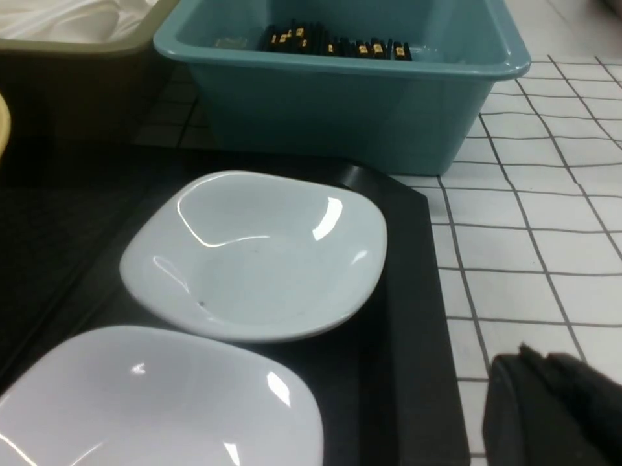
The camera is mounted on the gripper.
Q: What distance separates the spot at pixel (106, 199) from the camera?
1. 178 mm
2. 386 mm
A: 2
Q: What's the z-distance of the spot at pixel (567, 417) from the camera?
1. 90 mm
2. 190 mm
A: 1
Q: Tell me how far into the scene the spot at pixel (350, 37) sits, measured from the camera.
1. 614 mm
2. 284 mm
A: 1
